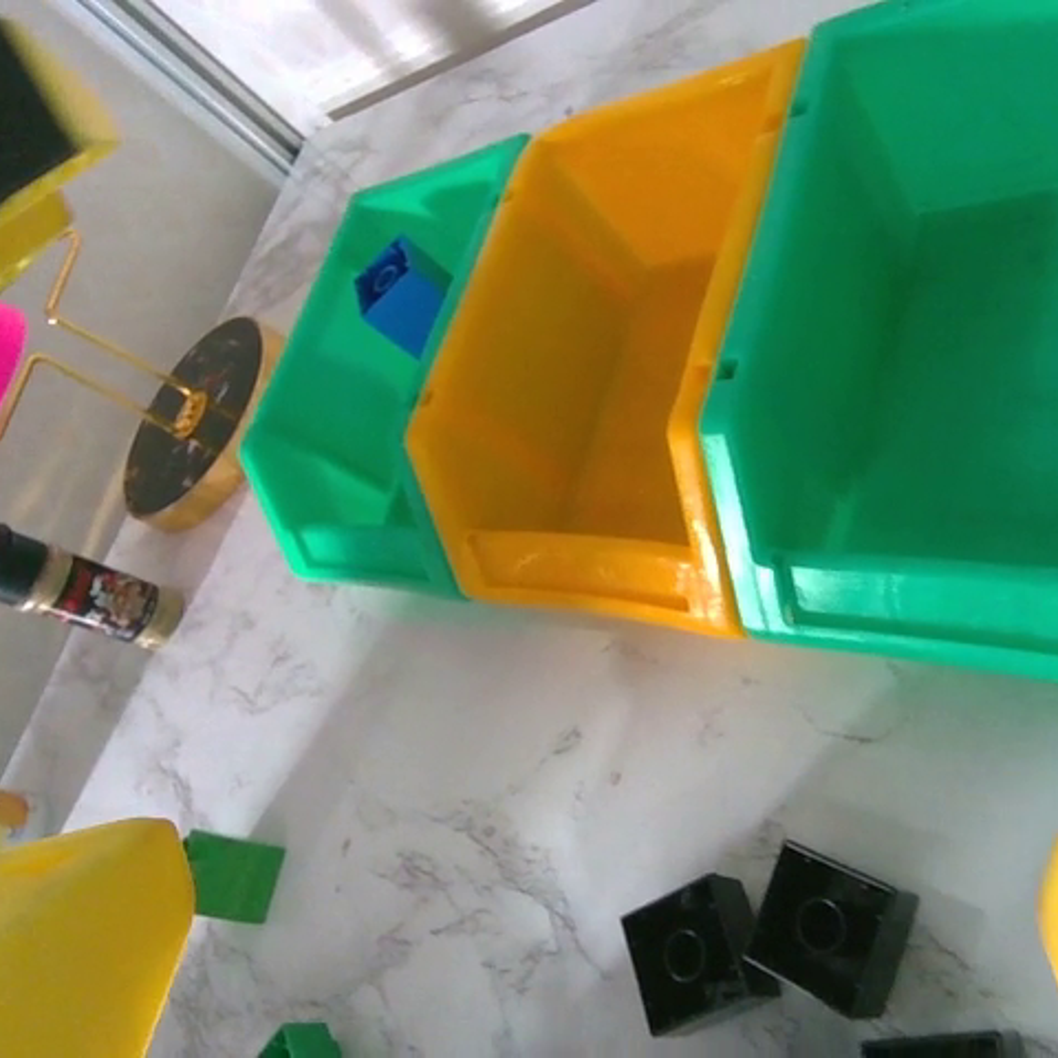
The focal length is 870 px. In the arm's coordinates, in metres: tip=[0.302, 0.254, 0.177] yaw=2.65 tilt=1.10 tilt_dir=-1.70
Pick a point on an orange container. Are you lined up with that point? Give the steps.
Orange container: pixel (567, 419)
Spot straight below the gripper: (1009, 978)
Gap right in the image ≈ -0.118 m
Gap up in the image ≈ 0.205 m
Image right, in the arm's axes = (cos(yaw), sin(yaw)) = (cos(2.65), sin(2.65)) = (-0.882, 0.472)
Image up, in the arm's axes = (-sin(yaw), cos(yaw)) = (-0.472, -0.882)
Move = gap right * image right + gap up * image up = -0.118 * (-0.882, 0.472) + 0.205 * (-0.472, -0.882) = (0.007, -0.237) m
Goal = tip + move = (0.302, 0.254) + (0.007, -0.237) = (0.309, 0.017) m
Length of the move = sqrt(0.007^2 + (-0.237)^2) = 0.237 m
Lined up (within 0.02 m)? 0.237 >= 0.02, so no
